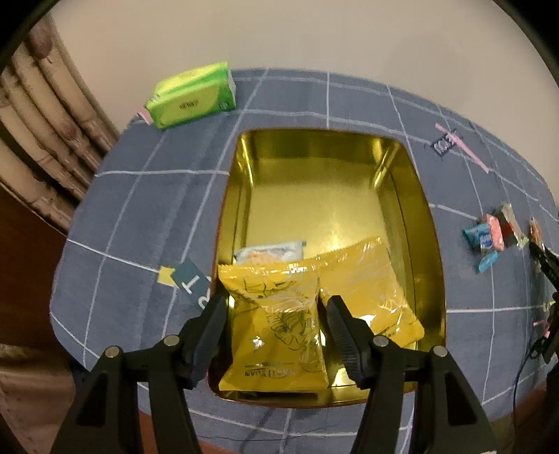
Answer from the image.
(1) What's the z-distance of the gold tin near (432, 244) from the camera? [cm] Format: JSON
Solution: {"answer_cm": 15}
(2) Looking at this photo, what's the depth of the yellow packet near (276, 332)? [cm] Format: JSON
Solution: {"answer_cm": 13}
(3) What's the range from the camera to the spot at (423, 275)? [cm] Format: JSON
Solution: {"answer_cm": 16}
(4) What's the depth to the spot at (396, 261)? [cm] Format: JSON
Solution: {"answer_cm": 19}
